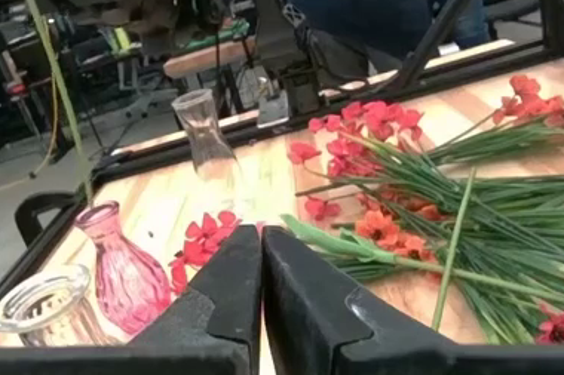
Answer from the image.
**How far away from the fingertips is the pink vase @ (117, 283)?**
The pink vase @ (117, 283) is located 11.8 inches from the end effector's fingertips.

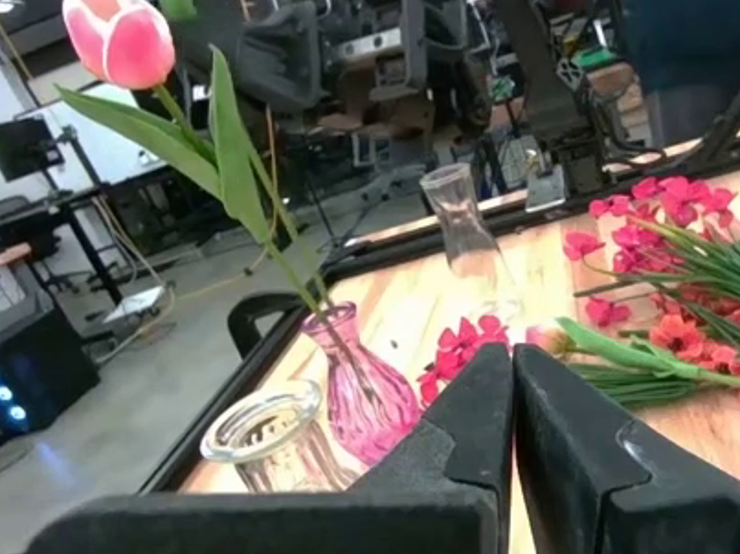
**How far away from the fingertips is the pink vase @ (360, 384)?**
The pink vase @ (360, 384) is located 11.6 inches from the end effector's fingertips.

